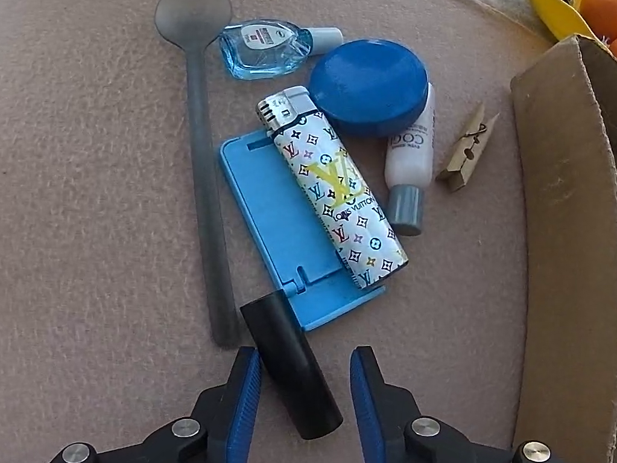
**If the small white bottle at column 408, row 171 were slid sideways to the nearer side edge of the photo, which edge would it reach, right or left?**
right

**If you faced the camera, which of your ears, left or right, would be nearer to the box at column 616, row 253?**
left

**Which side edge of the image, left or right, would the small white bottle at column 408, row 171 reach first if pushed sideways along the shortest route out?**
right

